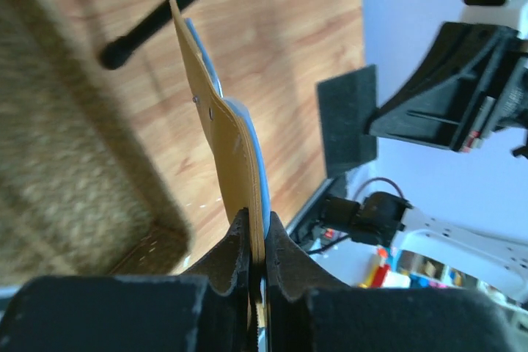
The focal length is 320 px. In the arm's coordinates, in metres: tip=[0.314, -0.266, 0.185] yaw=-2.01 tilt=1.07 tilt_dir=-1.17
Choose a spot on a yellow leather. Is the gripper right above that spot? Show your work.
Yellow leather: pixel (226, 132)
Going straight down, the gripper lands at: (94, 173)
Gap right in the picture ≈ -0.015 m (measured in the arm's xy plane; from this camera angle, the point appears right of the landing spot)
Gap up in the picture ≈ 0.039 m
Picture right, in the arm's axes = (cos(yaw), sin(yaw)) = (cos(-2.01), sin(-2.01)) = (-0.425, -0.905)
Picture up, in the arm's axes = (-sin(yaw), cos(yaw)) = (0.905, -0.425)
Move = gap right × picture right + gap up × picture up = -0.015 × (-0.425, -0.905) + 0.039 × (0.905, -0.425) = (0.042, -0.003) m
Goal = tip + move = (0.314, -0.266) + (0.042, -0.003) = (0.356, -0.269) m
Distance to move = √(0.042² + (-0.003)²) = 0.042 m
Lined up (within 0.02 m)? 0.042 ≥ 0.02, so no
